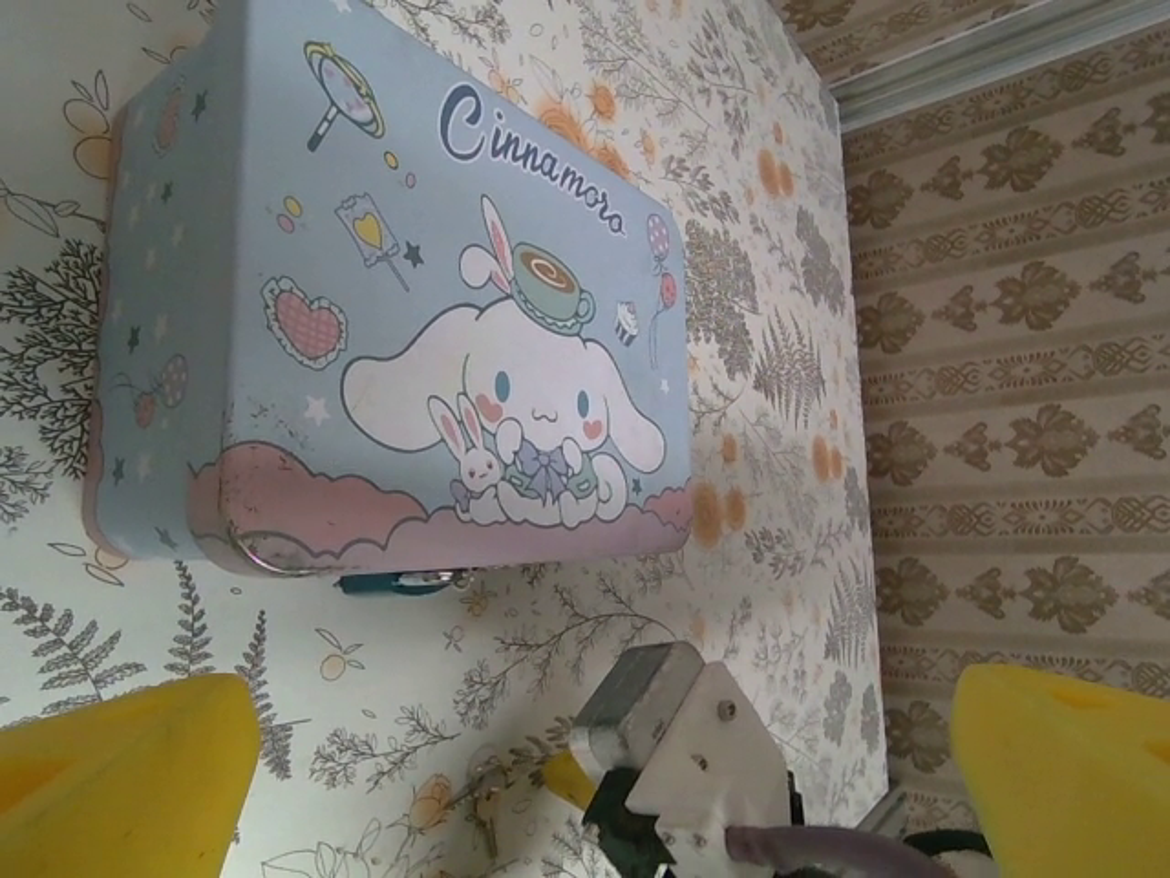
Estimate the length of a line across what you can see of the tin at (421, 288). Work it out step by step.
True span ≈ 18.4 cm
Endpoints: (103, 288), (684, 288)
Apparent span = 684 - 103 = 581 px
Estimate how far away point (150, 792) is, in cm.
7.4
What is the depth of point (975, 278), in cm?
71.4
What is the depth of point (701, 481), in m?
0.428
